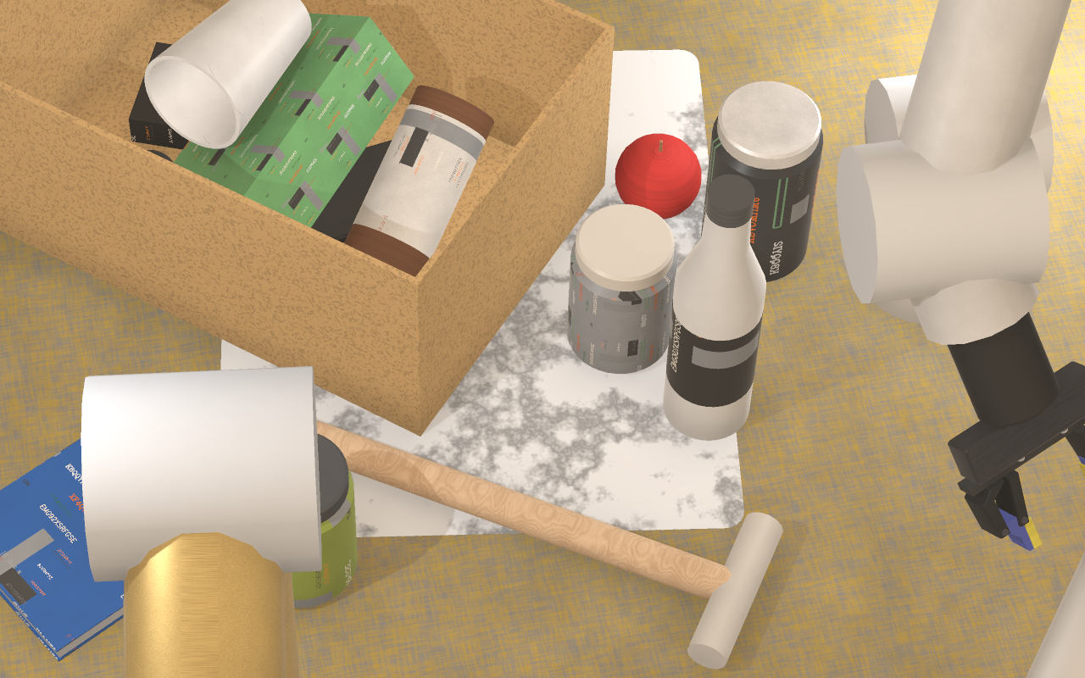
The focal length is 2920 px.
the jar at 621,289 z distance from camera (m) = 1.95
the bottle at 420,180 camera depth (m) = 2.01
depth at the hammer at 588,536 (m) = 1.93
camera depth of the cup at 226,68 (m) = 1.96
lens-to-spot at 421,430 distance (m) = 2.00
